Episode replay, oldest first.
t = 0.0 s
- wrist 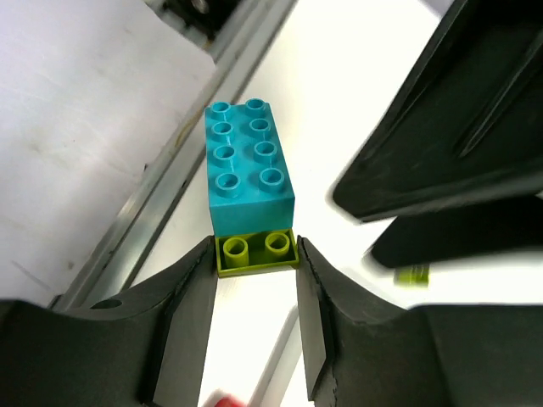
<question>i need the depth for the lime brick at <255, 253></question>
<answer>13.4 centimeters</answer>
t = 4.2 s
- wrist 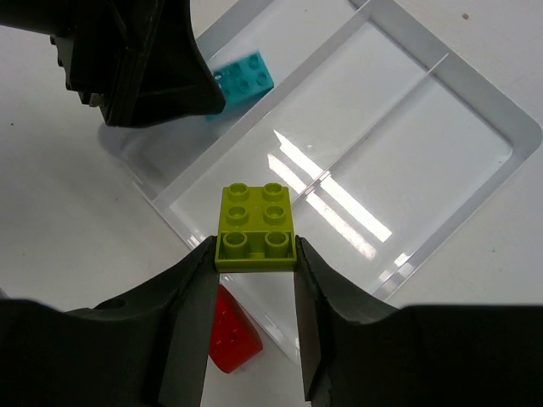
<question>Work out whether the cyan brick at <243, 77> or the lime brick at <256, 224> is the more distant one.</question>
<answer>The cyan brick</answer>
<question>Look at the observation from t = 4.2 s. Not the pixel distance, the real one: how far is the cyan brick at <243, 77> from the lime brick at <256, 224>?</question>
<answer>19.3 centimeters</answer>
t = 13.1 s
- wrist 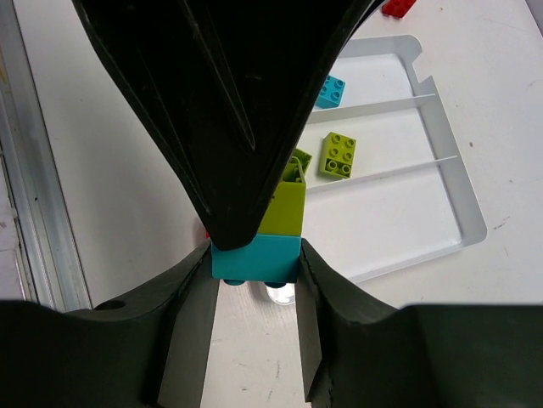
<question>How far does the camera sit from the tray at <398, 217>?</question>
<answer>38.7 centimeters</answer>
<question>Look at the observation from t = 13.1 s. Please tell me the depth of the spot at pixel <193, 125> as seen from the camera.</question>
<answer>9.5 centimeters</answer>
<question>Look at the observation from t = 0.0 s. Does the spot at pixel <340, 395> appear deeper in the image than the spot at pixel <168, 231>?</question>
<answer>No</answer>
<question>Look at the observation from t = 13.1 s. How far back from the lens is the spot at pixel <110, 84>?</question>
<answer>34.2 centimeters</answer>
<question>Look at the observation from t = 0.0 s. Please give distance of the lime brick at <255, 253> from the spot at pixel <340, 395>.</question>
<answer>7.2 centimeters</answer>
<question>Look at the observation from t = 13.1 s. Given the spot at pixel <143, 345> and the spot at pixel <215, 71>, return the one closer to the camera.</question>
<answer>The spot at pixel <143, 345></answer>
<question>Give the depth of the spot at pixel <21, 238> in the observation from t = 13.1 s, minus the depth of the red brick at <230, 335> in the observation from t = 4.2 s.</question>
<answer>4.4 centimeters</answer>
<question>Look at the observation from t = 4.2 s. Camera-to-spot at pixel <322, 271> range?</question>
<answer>10.3 centimeters</answer>
